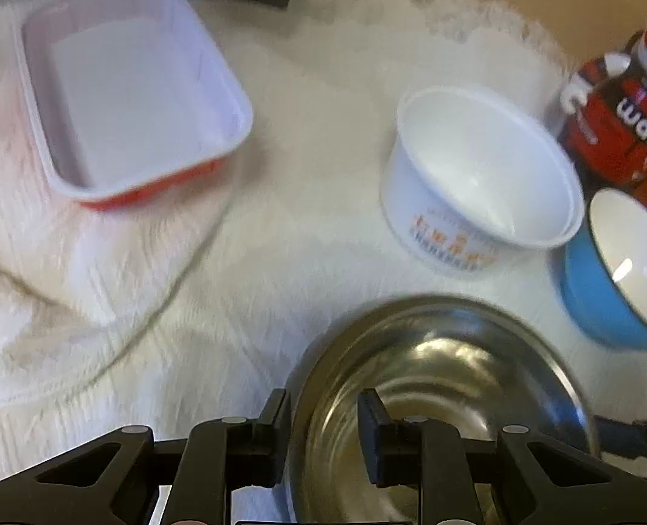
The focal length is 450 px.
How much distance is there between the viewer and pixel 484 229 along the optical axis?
0.247 m

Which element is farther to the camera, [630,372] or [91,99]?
[630,372]

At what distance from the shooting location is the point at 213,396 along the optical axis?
22.4cm

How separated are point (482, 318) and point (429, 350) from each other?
29 millimetres

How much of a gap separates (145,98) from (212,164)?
3.35 inches

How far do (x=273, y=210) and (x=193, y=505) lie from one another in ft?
0.824

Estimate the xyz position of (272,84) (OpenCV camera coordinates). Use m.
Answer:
(-0.038, -0.133, 0.323)

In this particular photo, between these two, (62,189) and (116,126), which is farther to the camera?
(116,126)

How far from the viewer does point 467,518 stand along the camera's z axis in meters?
0.062

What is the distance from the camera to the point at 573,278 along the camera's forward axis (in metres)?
0.307

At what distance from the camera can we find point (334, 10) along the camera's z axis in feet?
1.163

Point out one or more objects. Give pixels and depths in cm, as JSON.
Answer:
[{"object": "steel bowl", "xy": [436, 387], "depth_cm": 20.9}, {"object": "white paper bowl", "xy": [479, 175], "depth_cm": 37.4}, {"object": "blue bowl", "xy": [625, 272], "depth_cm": 35.5}, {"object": "red-sided tray", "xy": [132, 90], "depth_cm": 26.6}]

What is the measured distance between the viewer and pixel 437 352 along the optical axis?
0.680 feet

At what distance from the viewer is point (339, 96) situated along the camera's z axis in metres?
0.349

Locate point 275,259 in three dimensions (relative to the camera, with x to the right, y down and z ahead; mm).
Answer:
(-30, -2, 285)

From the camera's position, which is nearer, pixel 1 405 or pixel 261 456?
pixel 261 456

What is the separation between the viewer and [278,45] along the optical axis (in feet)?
1.090

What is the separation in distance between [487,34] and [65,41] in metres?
0.364
